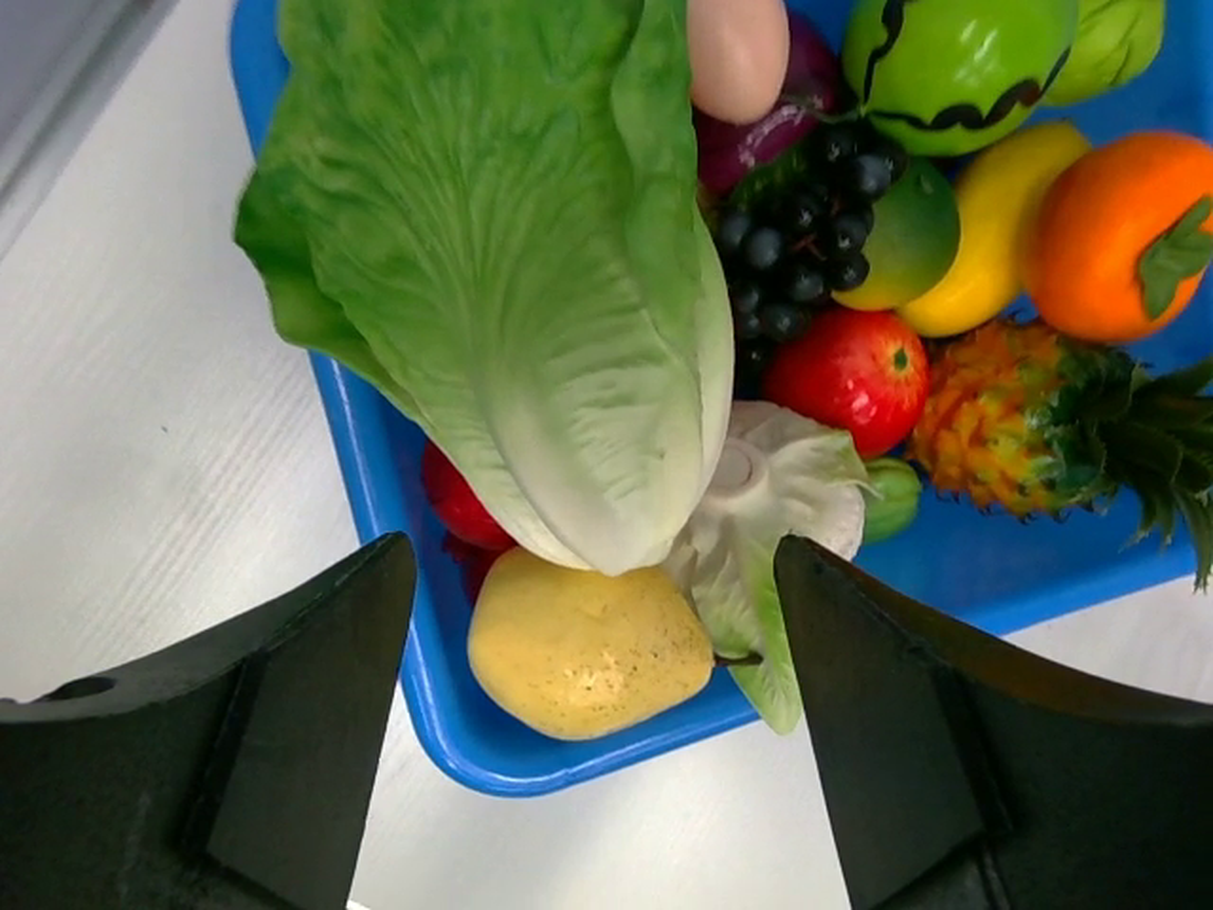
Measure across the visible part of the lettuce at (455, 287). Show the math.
True size ≈ 13.3 cm
Opposite edges: (266, 287), (723, 287)
Size in pixels = 723 - 266 = 457 px
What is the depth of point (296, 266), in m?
0.213
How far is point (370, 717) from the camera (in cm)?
12.2
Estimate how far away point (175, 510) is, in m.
0.355
